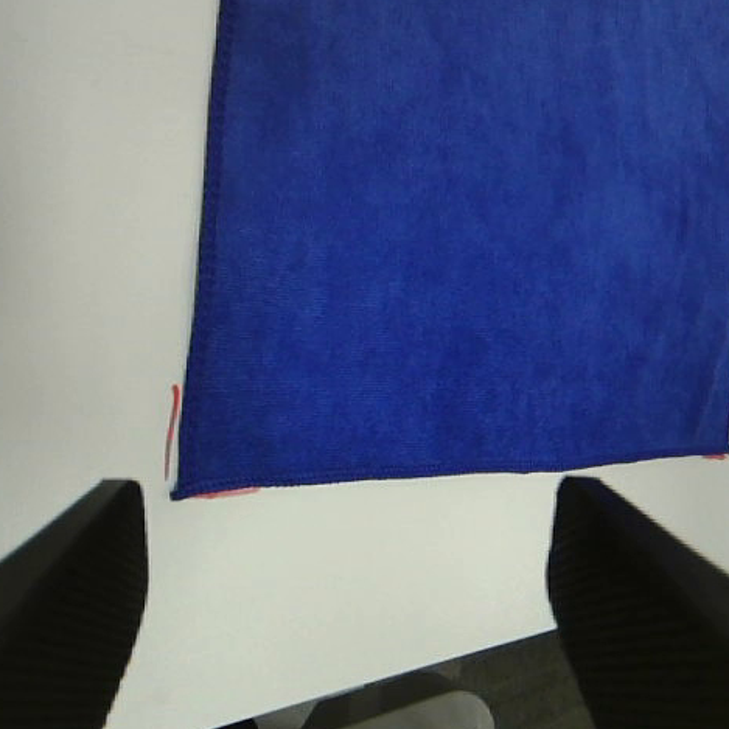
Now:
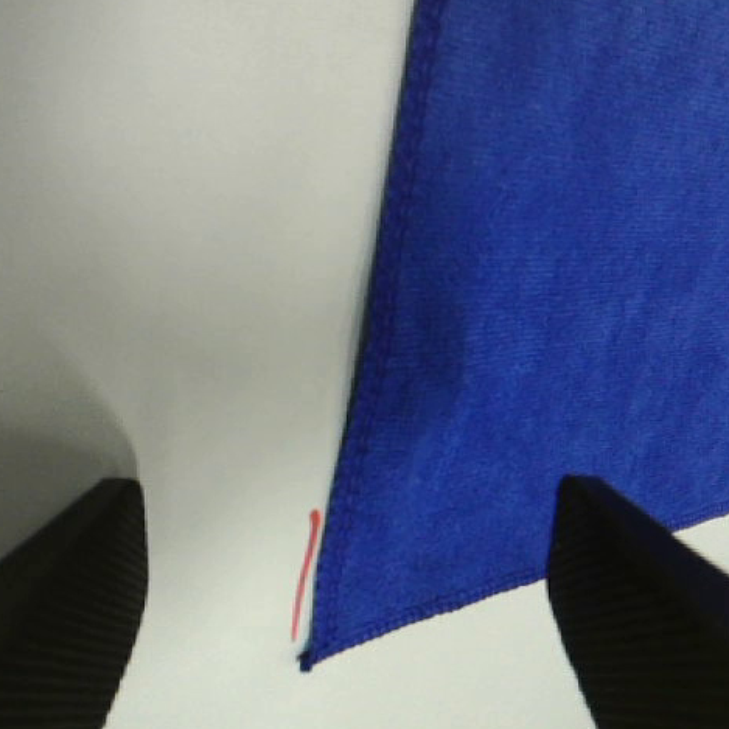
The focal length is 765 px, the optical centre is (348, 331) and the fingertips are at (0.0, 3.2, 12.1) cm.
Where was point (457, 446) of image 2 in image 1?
[273, 360]
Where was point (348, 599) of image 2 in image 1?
[203, 455]
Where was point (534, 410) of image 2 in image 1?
[328, 346]
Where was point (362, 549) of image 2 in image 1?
[210, 419]
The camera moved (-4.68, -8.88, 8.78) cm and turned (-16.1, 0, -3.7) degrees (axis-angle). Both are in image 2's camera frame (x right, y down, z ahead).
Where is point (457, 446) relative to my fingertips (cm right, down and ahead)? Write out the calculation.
Same point in image 1: (273, 360)
Lens distortion: small
With the camera's turn undone = (273, 360) rotated by (16.1, 0, 3.7) degrees = (276, 136)
Disparity in y = 136 - 446 = -310 px
Pixels from centre = 136 - 331 = -195 px
Depth = (focal length · move down - pixels from centre · move ahead) / disparity = (765 · (-8.88) - (-195) · 8.78) / (-310) = (-6793.2 - (-1712.1)) / (-310) = -5081.1 / (-310) = 16.4 cm
Right of the camera = (x - centre x) · depth / focal length = (457 - 348) · 16.4 / 765 = 2.3 cm
Down from the camera = (y - centre y) · depth / focal length = (446 - 331) · 16.4 / 765 = 2.5 cm
From the fingertips = (right, down, depth) - fingertips = (2.3, 2.5, 16.4) - (0.0, 3.2, 12.1) = (2.3, -0.7, 4.3) cm
If I closed now, would that point be between the fingertips? no
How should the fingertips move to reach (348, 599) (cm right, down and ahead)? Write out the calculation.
Same point in image 1: (203, 455)
Lens distortion: small
With the camera's turn undone = (203, 455) rotated by (16.1, 0, 3.7) degrees = (203, 229)
Disparity in y = 229 - 599 = -370 px
Pixels from centre = 229 - 331 = -102 px
Depth = (focal length · move down - pixels from centre · move ahead) / disparity = (765 · (-8.88) - (-102) · 8.78) / (-370) = (-6793.2 - (-895.56)) / (-370) = -5897.64 / (-370) = 15.9 cm
Right of the camera = (x - centre x) · depth / focal length = (348 - 348) · 15.9 / 765 = 0.0 cm
Down from the camera = (y - centre y) · depth / focal length = (599 - 331) · 15.9 / 765 = 5.6 cm
From the fingertips = (right, down, depth) - fingertips = (0.0, 5.6, 15.9) - (0.0, 3.2, 12.1) = (0.0, 2.4, 3.8) cm
If I closed now, would that point be between the fingertips? no
